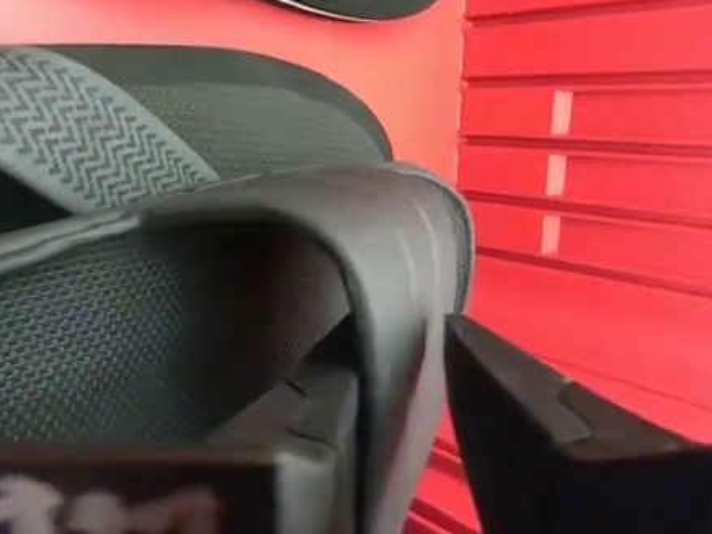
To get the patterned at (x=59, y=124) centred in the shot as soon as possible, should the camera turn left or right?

left

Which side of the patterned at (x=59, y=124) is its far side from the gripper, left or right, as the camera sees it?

left

